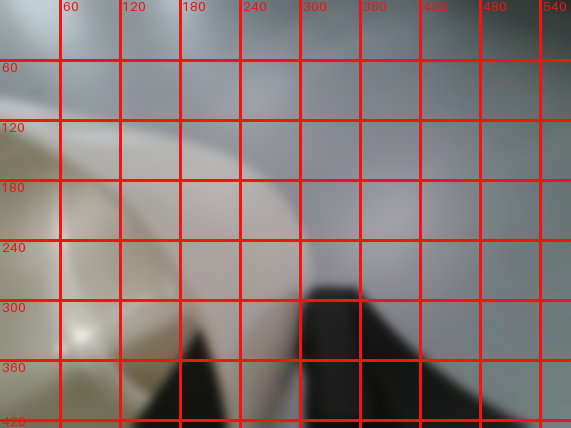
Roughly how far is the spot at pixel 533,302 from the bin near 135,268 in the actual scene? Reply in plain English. A straight line from the spot at pixel 533,302 to the bin near 135,268 would be 3.7 ft long.
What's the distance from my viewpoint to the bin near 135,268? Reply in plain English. The bin near 135,268 lies at roughly 0.5 ft from the camera.
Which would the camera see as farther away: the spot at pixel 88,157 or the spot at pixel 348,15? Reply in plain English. Of the spot at pixel 88,157 and the spot at pixel 348,15, the one with the larger depth is the spot at pixel 348,15.
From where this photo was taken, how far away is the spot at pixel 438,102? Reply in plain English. The spot at pixel 438,102 has a depth from the camera of 5.2 ft.
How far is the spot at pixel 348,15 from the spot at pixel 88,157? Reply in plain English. The distance separating the spot at pixel 348,15 and the spot at pixel 88,157 is roughly 6.7 ft.
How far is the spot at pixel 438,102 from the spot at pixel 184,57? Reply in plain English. distance from the spot at pixel 438,102 to the spot at pixel 184,57 is roughly 3.6 ft
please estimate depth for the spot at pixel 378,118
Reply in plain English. Measured from the camera, the spot at pixel 378,118 is 5.1 ft away.
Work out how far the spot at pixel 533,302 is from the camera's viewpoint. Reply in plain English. In this image, the depth of the spot at pixel 533,302 is roughly 3.5 ft.
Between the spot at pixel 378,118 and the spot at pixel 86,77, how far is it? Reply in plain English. The spot at pixel 86,77 and the spot at pixel 378,118 are 4.2 ft apart.
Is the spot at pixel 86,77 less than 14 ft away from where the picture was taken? Yep
